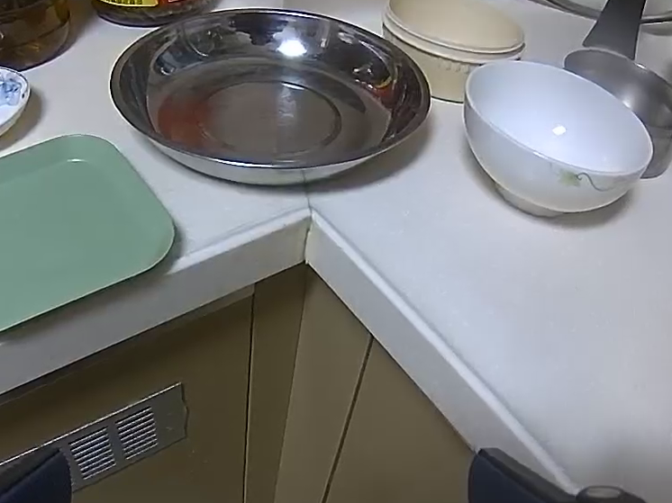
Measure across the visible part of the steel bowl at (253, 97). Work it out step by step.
Actual span ≈ 21.3 cm
Opposite edges: (113, 96), (430, 96)
Apparent span = 430 - 113 = 317 px
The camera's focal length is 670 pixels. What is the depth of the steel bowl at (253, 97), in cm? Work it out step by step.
Depth = focal length · actual span / apparent span = 670 · 21.3 / 317 = 45.0 cm
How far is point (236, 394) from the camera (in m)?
0.52
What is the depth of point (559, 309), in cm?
36.7
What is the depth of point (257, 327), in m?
0.47
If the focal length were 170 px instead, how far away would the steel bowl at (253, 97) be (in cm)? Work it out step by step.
Depth = focal length · actual span / apparent span = 170 · 21.3 / 317 = 11.4 cm
